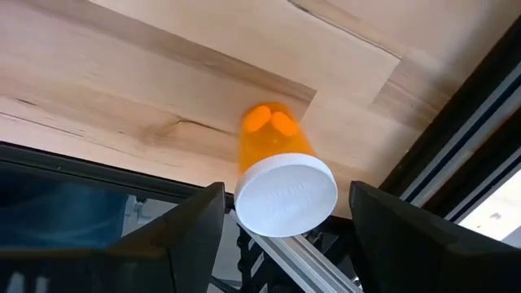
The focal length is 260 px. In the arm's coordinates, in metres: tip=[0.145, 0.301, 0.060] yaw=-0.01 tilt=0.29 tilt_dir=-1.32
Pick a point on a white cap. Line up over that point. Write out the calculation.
White cap: at (286, 195)
Going straight down, the gripper lands at: (291, 185)
Gap right in the image ≈ -0.002 m
Gap up in the image ≈ -0.005 m
Image right, in the arm's axes = (cos(yaw), sin(yaw)) = (cos(-0.01), sin(-0.01)) = (1.000, -0.010)
Image up, in the arm's axes = (-sin(yaw), cos(yaw)) = (0.010, 1.000)
Move = gap right · image right + gap up · image up = -0.002 · (1.000, -0.010) + (-0.005) · (0.010, 1.000) = (-0.002, -0.005) m
New position = tip + move = (0.145, 0.301) + (-0.002, -0.005) = (0.143, 0.296) m
Distance to move = √((-0.002)² + (-0.005)²) = 0.005 m
Lined up before moving (within 0.02 m)? 0.005 < 0.02, so yes
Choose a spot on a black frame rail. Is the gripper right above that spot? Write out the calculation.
Black frame rail: at (456, 139)
Going straight down, the gripper lands at: (291, 185)
Gap right in the image ≈ 0.123 m
Gap up in the image ≈ -0.022 m, ignoring height (the point only appears above the landing spot because of the viewpoint)
Image right, in the arm's axes = (cos(yaw), sin(yaw)) = (cos(-0.01), sin(-0.01)) = (1.000, -0.010)
Image up, in the arm's axes = (-sin(yaw), cos(yaw)) = (0.010, 1.000)
Move = gap right · image right + gap up · image up = 0.123 · (1.000, -0.010) + (-0.022) · (0.010, 1.000) = (0.123, -0.023) m
New position = tip + move = (0.145, 0.301) + (0.123, -0.023) = (0.268, 0.278) m
Distance to move = √(0.123² + (-0.023)²) = 0.125 m
Lined up (within 0.02 m)? 0.125 ≥ 0.02, so no
